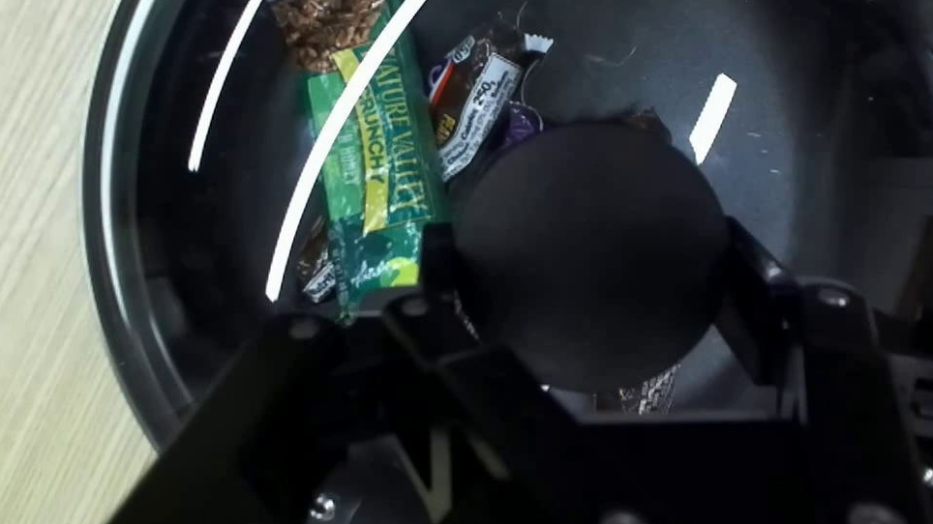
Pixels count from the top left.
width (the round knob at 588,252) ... 5.4 centimetres.
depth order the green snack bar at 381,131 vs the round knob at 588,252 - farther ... The green snack bar.
